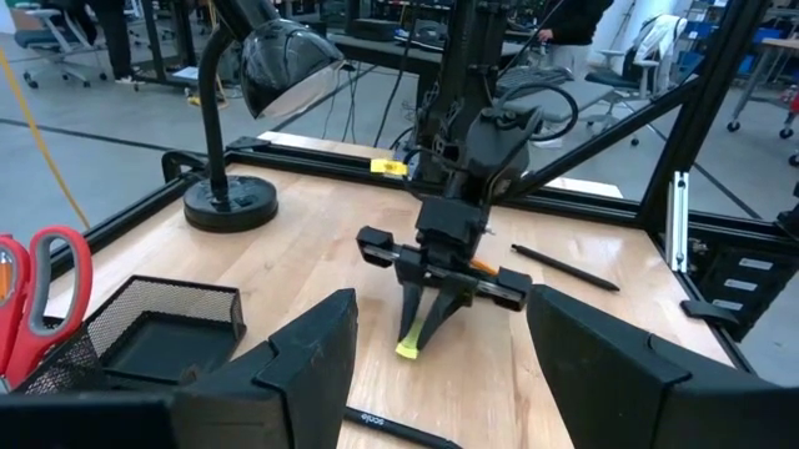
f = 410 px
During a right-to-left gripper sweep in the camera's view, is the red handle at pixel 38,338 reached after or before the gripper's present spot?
after
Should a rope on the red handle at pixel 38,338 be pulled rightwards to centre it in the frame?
yes
